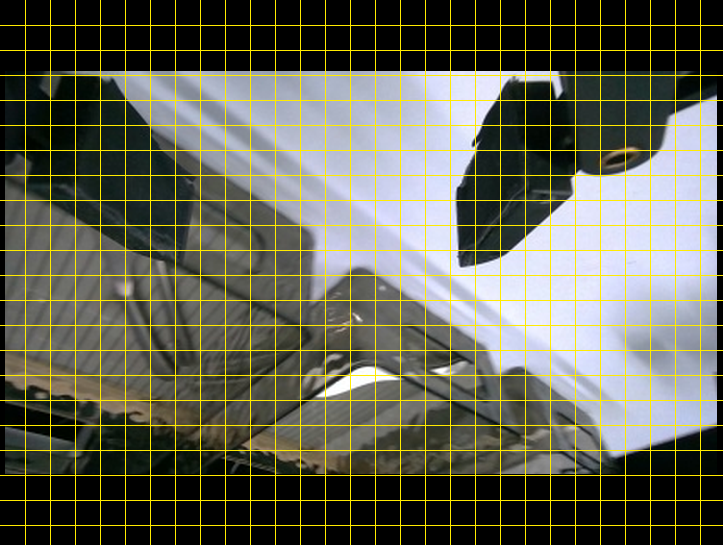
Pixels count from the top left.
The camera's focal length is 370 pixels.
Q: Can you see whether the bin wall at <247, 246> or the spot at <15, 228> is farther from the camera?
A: The spot at <15, 228>
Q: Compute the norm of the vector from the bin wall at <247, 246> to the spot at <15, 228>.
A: 0.151 meters
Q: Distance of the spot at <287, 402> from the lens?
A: 0.218 meters
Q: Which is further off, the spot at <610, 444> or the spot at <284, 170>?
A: The spot at <610, 444>
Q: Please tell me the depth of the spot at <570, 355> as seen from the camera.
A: 0.324 meters
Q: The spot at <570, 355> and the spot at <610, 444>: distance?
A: 0.229 meters
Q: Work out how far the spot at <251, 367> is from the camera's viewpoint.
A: 0.215 meters
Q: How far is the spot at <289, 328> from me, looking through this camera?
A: 0.195 meters
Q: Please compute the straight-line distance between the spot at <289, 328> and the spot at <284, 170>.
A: 0.085 meters
